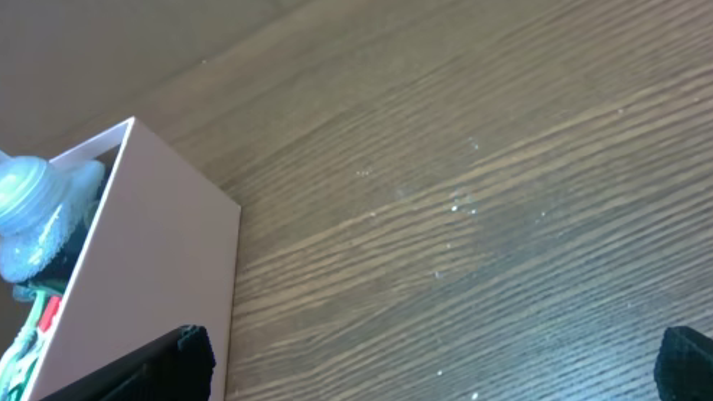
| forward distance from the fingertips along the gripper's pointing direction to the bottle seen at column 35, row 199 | 147 millimetres |
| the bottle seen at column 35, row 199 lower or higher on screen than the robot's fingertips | higher |
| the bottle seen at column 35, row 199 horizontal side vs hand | left |
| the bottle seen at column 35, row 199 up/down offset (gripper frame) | 39 millimetres down |
